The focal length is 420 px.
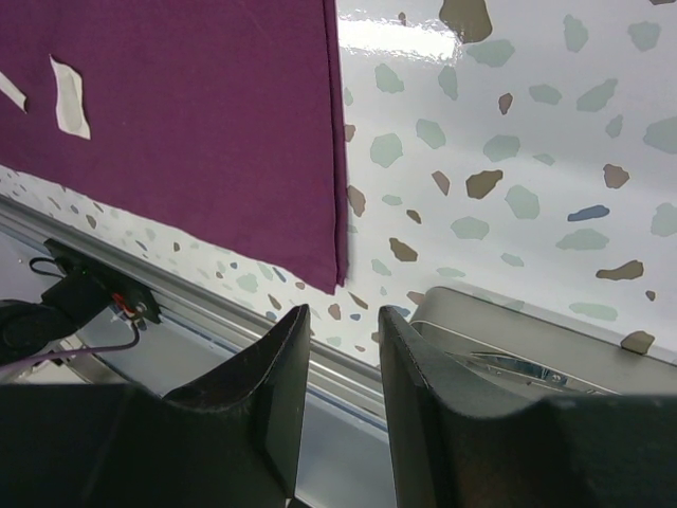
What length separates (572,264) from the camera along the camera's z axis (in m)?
0.196

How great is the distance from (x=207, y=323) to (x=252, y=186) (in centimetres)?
25.8

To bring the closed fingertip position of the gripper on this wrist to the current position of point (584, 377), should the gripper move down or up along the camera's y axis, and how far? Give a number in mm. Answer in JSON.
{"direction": "down", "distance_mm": 39}

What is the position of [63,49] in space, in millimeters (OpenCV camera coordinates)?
(-191, -142, 277)

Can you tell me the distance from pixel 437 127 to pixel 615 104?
2.67 inches

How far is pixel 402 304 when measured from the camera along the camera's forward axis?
0.279 meters

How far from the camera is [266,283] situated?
1.158 ft

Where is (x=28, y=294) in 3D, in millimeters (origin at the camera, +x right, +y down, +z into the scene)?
(-588, 63, 758)

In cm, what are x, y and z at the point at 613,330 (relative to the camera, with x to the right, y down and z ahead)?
(13.5, 3.6, 20.9)

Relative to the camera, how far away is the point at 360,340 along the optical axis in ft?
1.106

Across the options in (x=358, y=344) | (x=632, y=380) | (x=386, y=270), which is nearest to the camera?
(x=632, y=380)

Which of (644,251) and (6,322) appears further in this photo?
(6,322)

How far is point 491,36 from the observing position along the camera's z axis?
0.152 m

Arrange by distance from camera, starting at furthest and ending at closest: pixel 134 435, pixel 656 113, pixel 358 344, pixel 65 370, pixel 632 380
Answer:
pixel 65 370
pixel 358 344
pixel 632 380
pixel 656 113
pixel 134 435

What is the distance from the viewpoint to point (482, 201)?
199 mm

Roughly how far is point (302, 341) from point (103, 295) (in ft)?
1.681

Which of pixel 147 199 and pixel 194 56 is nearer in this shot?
pixel 194 56

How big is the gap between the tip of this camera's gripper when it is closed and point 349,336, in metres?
0.197

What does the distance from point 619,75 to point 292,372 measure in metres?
0.145

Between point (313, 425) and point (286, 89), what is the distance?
1.386 feet

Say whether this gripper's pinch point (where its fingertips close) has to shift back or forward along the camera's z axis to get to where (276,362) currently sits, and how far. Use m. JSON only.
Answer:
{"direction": "back", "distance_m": 0.059}

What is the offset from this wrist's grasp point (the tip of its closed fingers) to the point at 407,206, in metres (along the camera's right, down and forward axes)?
(0.034, -0.047, 0.075)

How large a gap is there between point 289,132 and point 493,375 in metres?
0.174

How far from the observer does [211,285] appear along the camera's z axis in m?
0.412

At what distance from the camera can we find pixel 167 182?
1.050ft

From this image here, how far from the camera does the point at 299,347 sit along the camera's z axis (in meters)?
0.114
